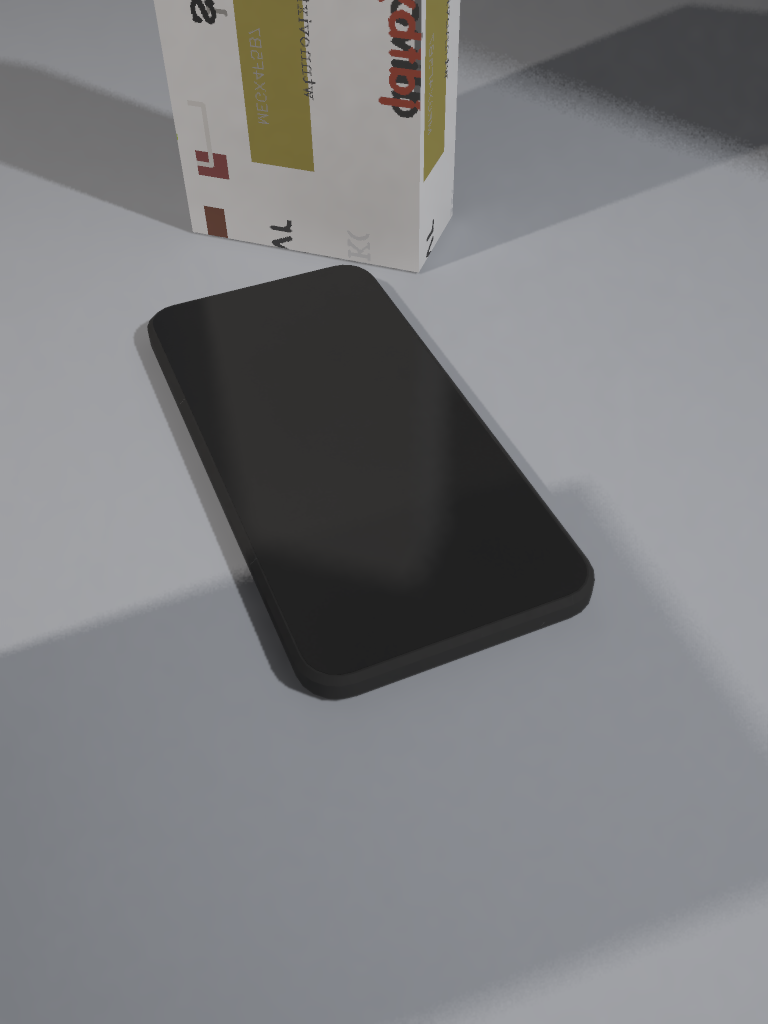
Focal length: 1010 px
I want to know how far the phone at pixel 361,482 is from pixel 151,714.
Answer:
3.1 in.
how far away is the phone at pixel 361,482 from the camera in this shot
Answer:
10.3 in.
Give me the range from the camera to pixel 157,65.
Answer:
18.3 in.
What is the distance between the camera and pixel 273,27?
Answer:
11.8 in.
